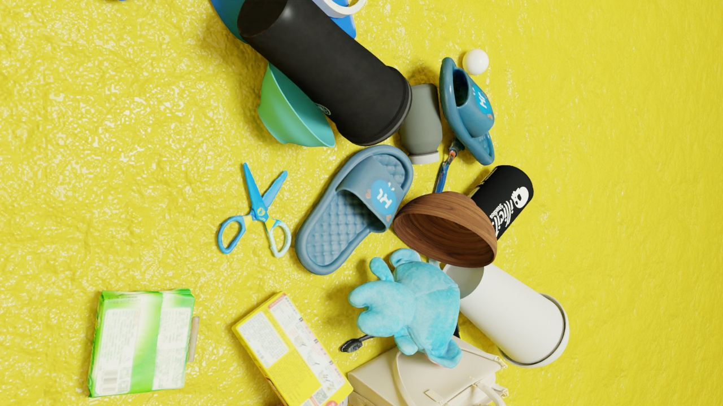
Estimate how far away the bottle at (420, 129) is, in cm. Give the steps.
Edges: (414, 85), (425, 164)
True size across the line of sight ≈ 11.2 cm
Apparent size = √((425 - 414)² + (164 - 85)²) = 80 px
Focal length ≈ 520 px
Depth = focal length · true size / apparent size = 520 · 11.2 / 80 = 72.8 cm
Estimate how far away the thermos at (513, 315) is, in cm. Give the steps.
Edges: (446, 265), (544, 365)
True size across the line of sight ≈ 22.5 cm
Apparent size = √((544 - 446)² + (365 - 265)²) = 140 px
Depth = focal length · true size / apparent size = 520 · 22.5 / 140 = 83.6 cm
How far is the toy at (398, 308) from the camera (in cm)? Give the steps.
Edges: (405, 248), (405, 355)
True size across the line of sight ≈ 14.6 cm
Apparent size = 355 - 248 = 107 px
Depth = focal length · true size / apparent size = 520 · 14.6 / 107 = 71.0 cm
